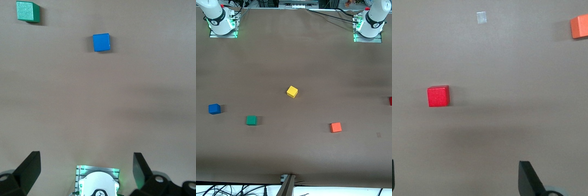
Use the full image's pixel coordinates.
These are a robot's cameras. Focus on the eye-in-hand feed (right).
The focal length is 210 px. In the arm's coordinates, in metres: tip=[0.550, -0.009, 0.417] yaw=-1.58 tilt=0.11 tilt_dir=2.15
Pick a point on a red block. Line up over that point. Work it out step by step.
Red block: pixel (439, 96)
Where the gripper would land: (481, 84)
Gap right in the image ~ -0.106 m
Gap up in the image ~ -0.022 m
Image right, in the arm's axes = (cos(yaw), sin(yaw)) = (cos(-1.58), sin(-1.58)) = (-0.009, -1.000)
Image up, in the arm's axes = (-sin(yaw), cos(yaw)) = (1.000, -0.009)
Move = gap right * image right + gap up * image up = -0.106 * (-0.009, -1.000) + (-0.022) * (1.000, -0.009) = (-0.021, 0.106) m
Target = tip + move = (0.550, -0.009) + (-0.021, 0.106) = (0.529, 0.097) m
Distance to move = sqrt((-0.021)**2 + 0.106**2) = 0.108 m
Already lined up (within 0.02 m)? 0.108 >= 0.02, so no
